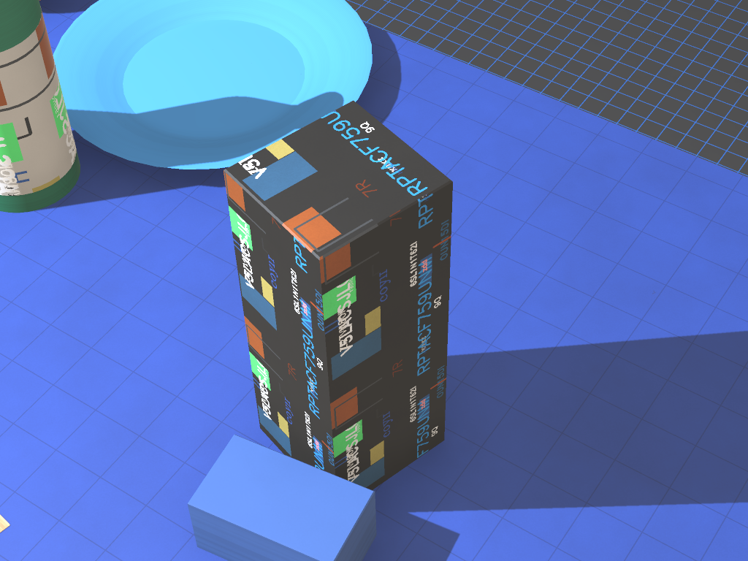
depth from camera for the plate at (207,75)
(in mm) approx. 913 millimetres
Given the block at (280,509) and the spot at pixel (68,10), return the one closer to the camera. the block at (280,509)
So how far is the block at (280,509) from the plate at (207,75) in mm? approx. 375 millimetres
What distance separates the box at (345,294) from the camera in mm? approx. 569 millimetres
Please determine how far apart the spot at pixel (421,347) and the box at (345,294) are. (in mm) approx. 82 millimetres
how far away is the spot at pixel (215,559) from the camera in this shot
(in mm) approx. 670 millimetres
